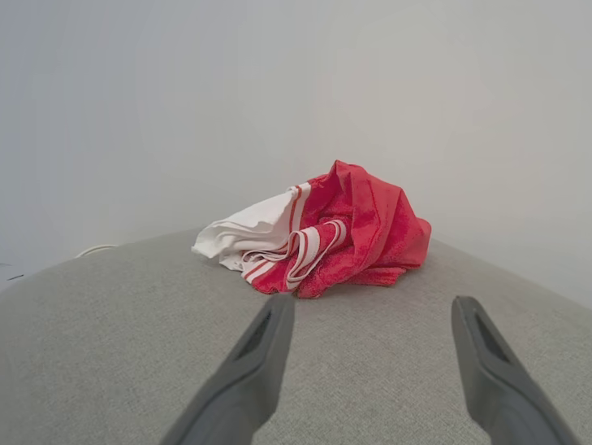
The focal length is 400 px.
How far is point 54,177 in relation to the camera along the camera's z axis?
0.938 m

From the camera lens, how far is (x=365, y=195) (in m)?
0.381

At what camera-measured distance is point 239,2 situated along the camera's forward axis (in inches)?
38.85

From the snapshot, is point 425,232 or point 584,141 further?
point 584,141

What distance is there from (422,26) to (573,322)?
1.793 feet

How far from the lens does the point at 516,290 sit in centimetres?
40.5

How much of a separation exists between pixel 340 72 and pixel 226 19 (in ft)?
1.030

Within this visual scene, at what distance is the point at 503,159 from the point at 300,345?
1.553 feet

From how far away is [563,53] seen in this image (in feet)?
1.609

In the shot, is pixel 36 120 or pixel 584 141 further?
pixel 36 120

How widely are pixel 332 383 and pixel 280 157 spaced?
0.954 metres

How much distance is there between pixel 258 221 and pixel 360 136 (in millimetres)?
519

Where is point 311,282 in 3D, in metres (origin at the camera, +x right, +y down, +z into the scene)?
(0.015, 0.057, 0.380)

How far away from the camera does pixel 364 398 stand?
27.3cm

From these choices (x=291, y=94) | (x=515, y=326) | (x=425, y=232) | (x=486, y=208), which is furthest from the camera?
(x=291, y=94)

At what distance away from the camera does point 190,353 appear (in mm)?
337

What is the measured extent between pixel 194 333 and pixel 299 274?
102mm

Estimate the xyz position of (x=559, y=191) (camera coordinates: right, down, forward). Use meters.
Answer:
(0.388, -0.047, 0.540)

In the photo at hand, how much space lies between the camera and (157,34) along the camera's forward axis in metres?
0.950

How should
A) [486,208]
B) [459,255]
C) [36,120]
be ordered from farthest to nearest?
1. [36,120]
2. [486,208]
3. [459,255]

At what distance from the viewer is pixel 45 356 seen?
36.5 centimetres

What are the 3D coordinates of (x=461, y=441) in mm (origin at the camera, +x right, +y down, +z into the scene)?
(104, 139, 235)

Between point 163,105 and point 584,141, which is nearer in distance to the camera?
point 584,141
